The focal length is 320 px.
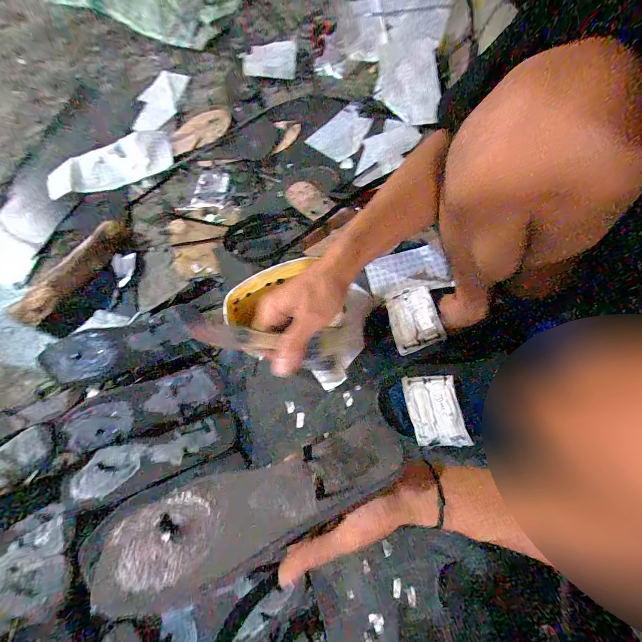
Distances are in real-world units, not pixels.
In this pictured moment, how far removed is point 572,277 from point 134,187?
34.00 inches

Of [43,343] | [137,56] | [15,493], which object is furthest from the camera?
[137,56]

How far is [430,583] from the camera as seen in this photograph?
18.30 inches

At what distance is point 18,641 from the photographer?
0.396 meters

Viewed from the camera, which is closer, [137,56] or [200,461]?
[200,461]

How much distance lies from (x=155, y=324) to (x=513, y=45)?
2.529 ft

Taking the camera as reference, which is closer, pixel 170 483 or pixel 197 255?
pixel 170 483

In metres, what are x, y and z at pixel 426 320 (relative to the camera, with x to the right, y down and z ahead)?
(0.171, -0.001, 0.514)

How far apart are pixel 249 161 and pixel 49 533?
30.41 inches

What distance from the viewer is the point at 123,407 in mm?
529

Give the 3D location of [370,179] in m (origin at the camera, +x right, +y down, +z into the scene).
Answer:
(0.107, -0.305, 0.683)

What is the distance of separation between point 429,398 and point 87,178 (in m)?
0.886

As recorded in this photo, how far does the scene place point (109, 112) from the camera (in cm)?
81.8

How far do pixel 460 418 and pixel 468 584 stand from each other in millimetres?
232

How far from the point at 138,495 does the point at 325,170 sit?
0.697m

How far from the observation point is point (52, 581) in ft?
1.326

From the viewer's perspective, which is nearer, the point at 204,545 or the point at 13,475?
the point at 204,545

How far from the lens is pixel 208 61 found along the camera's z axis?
3.112 ft

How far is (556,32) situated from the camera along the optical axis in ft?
1.690

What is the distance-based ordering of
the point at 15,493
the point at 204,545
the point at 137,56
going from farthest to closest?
1. the point at 137,56
2. the point at 15,493
3. the point at 204,545

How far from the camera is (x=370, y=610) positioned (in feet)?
1.519

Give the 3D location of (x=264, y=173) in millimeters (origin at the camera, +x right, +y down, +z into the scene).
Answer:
(-129, -337, 721)

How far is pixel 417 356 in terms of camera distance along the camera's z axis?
1.789 feet
